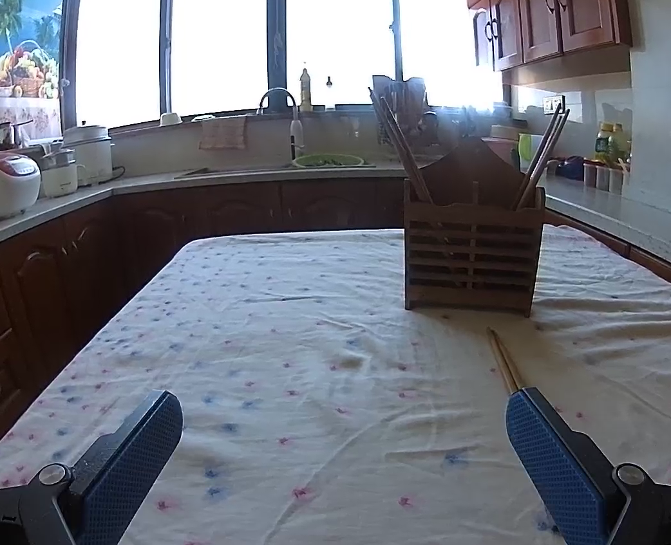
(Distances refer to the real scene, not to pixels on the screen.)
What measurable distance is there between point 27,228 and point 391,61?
75.65 inches

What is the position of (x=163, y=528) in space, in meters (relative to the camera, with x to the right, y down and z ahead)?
(-0.092, 0.135, 0.164)

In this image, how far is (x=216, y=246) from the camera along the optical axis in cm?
68.4

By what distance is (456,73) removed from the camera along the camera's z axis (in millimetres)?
1990

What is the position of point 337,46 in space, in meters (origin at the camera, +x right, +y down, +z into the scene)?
(0.006, -1.244, 1.940)

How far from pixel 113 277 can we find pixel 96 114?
124.3 centimetres

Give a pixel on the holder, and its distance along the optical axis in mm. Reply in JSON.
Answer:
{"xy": [472, 258], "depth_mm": 391}

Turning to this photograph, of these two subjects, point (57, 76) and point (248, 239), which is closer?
point (248, 239)

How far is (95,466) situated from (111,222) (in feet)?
5.37

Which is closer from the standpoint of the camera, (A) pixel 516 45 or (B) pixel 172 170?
(A) pixel 516 45

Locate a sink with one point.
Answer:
(299, 161)

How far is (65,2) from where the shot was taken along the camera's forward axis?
5.266ft

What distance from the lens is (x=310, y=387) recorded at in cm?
29.1

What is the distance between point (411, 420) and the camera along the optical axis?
0.828ft

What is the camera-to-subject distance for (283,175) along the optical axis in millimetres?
1439

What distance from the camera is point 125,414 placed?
0.831ft

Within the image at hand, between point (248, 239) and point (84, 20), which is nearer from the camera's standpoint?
point (248, 239)

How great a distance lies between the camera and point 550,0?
1007 mm

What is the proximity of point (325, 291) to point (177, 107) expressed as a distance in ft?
6.67
